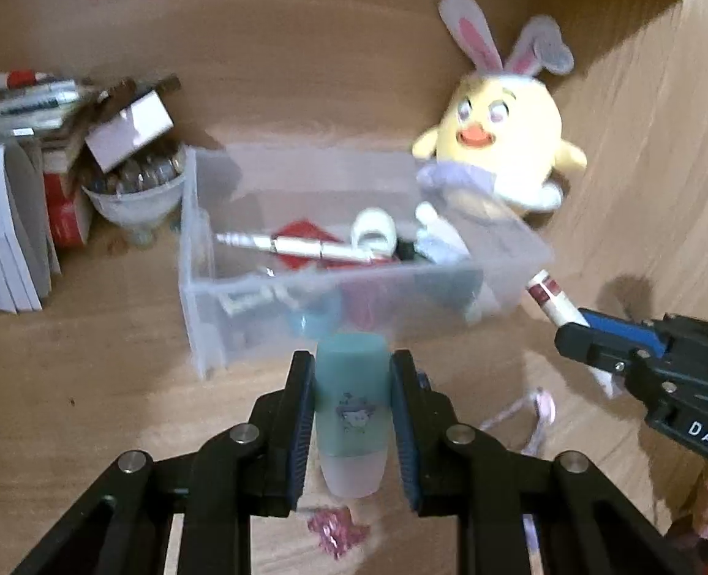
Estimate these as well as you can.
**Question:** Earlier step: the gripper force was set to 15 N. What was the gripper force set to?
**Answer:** The gripper force was set to 15 N.

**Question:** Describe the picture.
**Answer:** A black gripper holds a teal and pale pink bottle in front of a clear plastic bin of small items, with a yellow plush toy behind it and a second gripper holding a white stick-like object on the right.

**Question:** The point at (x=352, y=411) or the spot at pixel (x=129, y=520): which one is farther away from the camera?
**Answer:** The point at (x=352, y=411)

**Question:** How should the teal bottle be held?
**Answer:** Upright, with a gentle but firm grip.

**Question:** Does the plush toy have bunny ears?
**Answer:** Yes, the yellow plush toy has bunny ears.

